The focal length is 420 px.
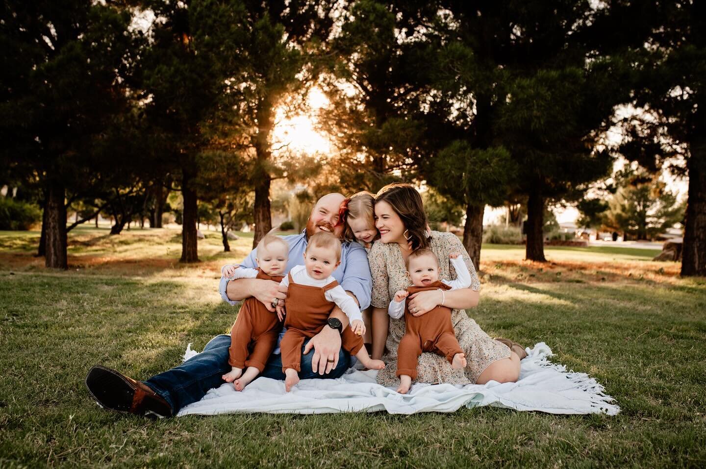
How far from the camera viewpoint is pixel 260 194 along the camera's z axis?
11.6 meters

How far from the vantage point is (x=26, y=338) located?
395 centimetres

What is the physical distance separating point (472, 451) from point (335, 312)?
1220 mm

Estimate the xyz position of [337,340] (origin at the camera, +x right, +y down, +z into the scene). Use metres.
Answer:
(-0.11, 0.72, 2.86)

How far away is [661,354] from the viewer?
12.9 ft

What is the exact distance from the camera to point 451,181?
8820 millimetres

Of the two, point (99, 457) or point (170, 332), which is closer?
point (99, 457)

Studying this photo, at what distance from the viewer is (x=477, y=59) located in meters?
9.84

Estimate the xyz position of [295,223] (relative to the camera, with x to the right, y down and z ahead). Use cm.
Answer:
(-396, -77, 2892)

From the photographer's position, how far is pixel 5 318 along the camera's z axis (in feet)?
15.4

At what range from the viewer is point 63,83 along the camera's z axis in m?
8.64

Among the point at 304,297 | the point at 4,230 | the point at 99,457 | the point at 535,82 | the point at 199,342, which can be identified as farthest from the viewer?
the point at 4,230

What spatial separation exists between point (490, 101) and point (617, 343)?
6.46 m

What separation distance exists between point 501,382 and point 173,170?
11455 mm

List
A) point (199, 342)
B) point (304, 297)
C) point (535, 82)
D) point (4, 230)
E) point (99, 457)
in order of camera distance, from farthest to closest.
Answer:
1. point (4, 230)
2. point (535, 82)
3. point (199, 342)
4. point (304, 297)
5. point (99, 457)

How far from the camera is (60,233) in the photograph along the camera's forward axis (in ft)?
36.5

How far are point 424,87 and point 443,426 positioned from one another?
9412 millimetres

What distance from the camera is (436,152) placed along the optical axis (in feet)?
34.4

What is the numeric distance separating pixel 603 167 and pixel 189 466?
37.7ft

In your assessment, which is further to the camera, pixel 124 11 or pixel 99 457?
pixel 124 11

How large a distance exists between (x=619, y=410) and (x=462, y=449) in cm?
119

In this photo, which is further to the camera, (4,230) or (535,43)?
(4,230)

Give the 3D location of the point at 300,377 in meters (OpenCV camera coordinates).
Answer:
(-0.38, 1.04, 3.06)
